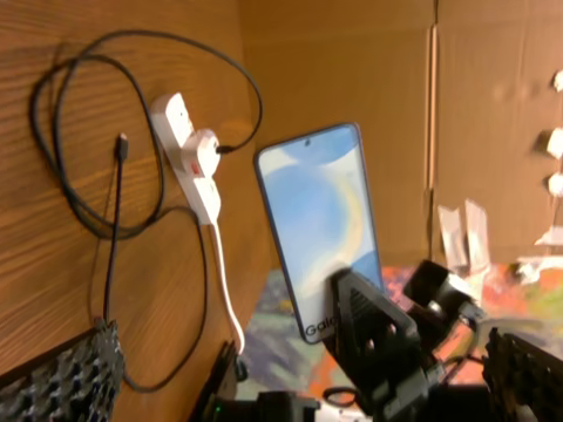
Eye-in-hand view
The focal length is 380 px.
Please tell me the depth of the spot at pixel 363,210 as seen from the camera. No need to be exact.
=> 0.29 m
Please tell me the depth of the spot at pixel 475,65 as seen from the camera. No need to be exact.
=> 0.84 m
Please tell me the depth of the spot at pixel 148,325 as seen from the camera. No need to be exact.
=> 0.46 m
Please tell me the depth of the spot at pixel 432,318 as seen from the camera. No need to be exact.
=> 0.32 m
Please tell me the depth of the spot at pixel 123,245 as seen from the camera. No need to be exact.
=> 0.42 m
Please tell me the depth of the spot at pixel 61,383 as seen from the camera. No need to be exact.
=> 0.08 m
